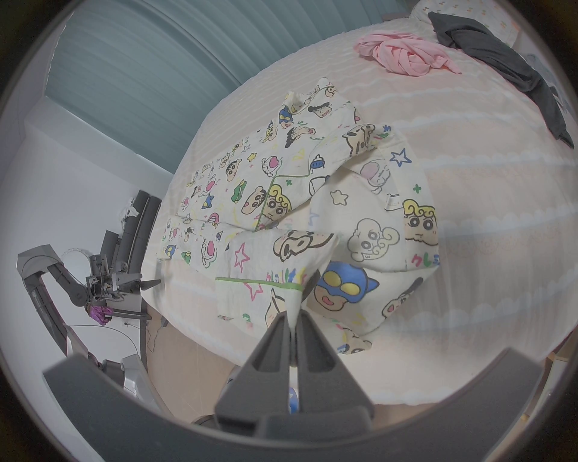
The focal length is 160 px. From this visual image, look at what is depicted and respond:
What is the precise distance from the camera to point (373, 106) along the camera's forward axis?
0.607 feet

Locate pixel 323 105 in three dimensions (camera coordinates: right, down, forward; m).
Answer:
(0.064, -0.232, 0.236)

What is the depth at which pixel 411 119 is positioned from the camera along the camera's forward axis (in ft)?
0.481

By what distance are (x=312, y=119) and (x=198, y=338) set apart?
1.441 ft

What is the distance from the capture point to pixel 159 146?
1.452 metres

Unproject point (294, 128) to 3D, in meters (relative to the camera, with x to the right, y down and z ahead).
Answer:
(0.010, -0.178, 0.241)

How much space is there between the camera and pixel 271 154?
0.878 ft

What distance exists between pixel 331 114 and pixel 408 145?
12.5cm

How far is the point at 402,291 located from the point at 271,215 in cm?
15.6

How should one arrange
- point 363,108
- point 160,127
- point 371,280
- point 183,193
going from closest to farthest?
1. point 371,280
2. point 363,108
3. point 183,193
4. point 160,127

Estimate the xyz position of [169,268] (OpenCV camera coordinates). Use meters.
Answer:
(-0.329, 0.102, 0.357)

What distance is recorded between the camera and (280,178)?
0.181m

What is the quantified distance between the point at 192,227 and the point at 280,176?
0.788 ft

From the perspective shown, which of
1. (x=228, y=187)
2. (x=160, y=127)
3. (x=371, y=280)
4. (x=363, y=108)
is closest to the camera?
(x=371, y=280)

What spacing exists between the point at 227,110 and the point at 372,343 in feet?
3.322

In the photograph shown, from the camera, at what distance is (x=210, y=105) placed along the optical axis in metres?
1.127

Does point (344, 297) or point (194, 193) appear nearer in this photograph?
point (344, 297)

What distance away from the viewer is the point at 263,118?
0.365 metres

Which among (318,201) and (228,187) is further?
(228,187)

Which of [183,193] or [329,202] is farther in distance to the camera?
[183,193]

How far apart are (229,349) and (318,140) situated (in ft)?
1.070

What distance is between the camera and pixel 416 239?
0.354 ft

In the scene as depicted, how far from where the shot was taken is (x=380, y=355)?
99 mm
